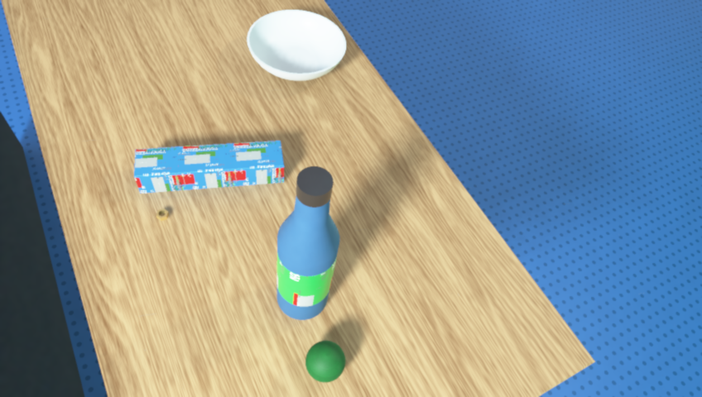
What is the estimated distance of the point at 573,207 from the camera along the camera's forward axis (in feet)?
6.157

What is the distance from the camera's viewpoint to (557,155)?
2.014m

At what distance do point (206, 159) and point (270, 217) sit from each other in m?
0.109

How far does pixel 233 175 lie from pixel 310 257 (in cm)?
23.7

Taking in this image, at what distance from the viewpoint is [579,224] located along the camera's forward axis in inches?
72.27

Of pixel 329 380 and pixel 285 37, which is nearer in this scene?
pixel 329 380

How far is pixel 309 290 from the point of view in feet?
1.728

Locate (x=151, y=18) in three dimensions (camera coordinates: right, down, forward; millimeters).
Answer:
(-328, -297, 851)

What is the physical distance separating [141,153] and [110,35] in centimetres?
28.7

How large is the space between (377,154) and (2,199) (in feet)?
3.320

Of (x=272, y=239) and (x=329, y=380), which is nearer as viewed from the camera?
(x=329, y=380)

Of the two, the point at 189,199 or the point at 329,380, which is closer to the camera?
the point at 329,380

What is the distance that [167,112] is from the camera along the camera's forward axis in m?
0.743

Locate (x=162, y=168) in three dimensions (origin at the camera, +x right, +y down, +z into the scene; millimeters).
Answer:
(-234, -38, 642)

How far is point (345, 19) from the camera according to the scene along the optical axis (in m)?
2.327

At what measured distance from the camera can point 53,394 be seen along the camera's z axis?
3.531 ft

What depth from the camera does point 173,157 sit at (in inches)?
25.70
